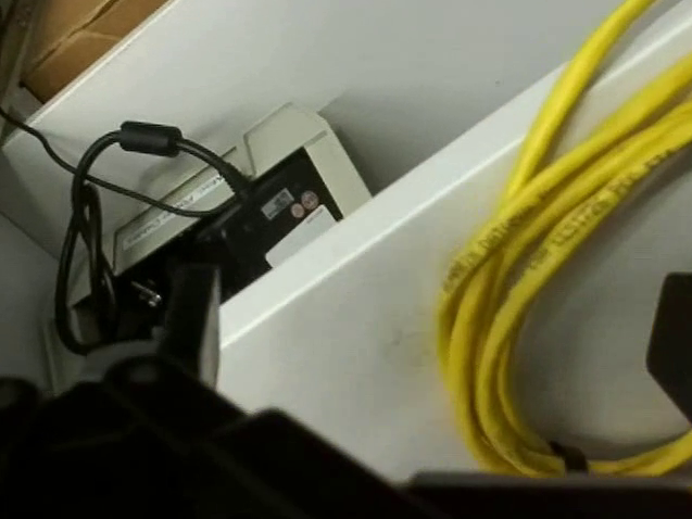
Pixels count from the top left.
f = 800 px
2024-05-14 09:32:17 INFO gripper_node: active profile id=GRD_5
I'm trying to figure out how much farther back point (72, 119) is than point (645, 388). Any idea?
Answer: 240 mm
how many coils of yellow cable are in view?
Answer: There is one coil of yellow cable.
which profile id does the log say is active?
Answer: The active profile id is GRD_5.
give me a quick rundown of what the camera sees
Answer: A bundled yellow cable lies on a white surface, with a beige and black device and black cords behind a white edge, and dark gripper parts in the foreground.
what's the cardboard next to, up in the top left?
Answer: The cardboard is next to a white panel.
